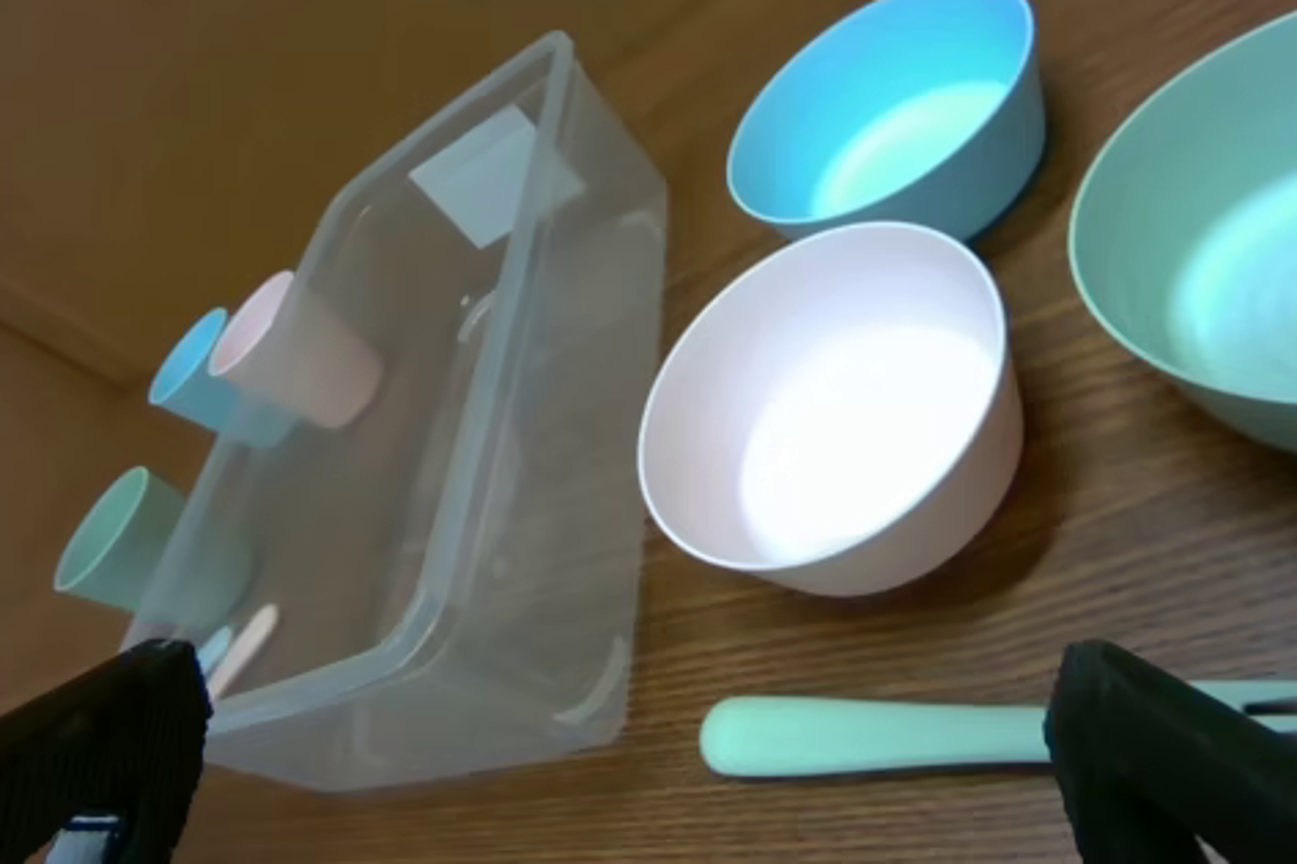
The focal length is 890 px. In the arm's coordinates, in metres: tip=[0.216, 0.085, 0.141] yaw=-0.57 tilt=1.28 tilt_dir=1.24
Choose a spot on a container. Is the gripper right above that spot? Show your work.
Container: at (442, 519)
Going straight down, the gripper lands: below the picture
Error right in the picture ≈ -0.106 m
Error up in the picture ≈ 0.096 m
Picture right, in the arm's axes = (cos(yaw), sin(yaw)) = (cos(-0.57), sin(-0.57)) = (0.842, -0.540)
Picture up, in the arm's axes = (-sin(yaw), cos(yaw)) = (0.540, 0.842)
Move = error right × picture right + error up × picture up = -0.106 × (0.842, -0.540) + 0.096 × (0.540, 0.842) = (-0.037, 0.138) m
New position = tip + move = (0.216, 0.085) + (-0.037, 0.138) = (0.179, 0.223) m
Distance to move = √((-0.037)² + 0.138²) = 0.143 m
Lined up (within 0.02 m)? 0.143 ≥ 0.02, so no
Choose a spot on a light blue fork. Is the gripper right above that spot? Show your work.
Light blue fork: at (771, 736)
Going straight down, the gripper lands: below the picture
Error right in the picture ≈ -0.062 m
Error up in the picture ≈ 0.055 m
Picture right, in the arm's axes = (cos(yaw), sin(yaw)) = (cos(-0.57), sin(-0.57)) = (0.842, -0.540)
Picture up, in the arm's axes = (-sin(yaw), cos(yaw)) = (0.540, 0.842)
Move = error right × picture right + error up × picture up = -0.062 × (0.842, -0.540) + 0.055 × (0.540, 0.842) = (-0.023, 0.080) m
New position = tip + move = (0.216, 0.085) + (-0.023, 0.080) = (0.193, 0.165) m
Distance to move = √((-0.023)² + 0.080²) = 0.083 m
Lined up (within 0.02 m)? 0.083 ≥ 0.02, so no
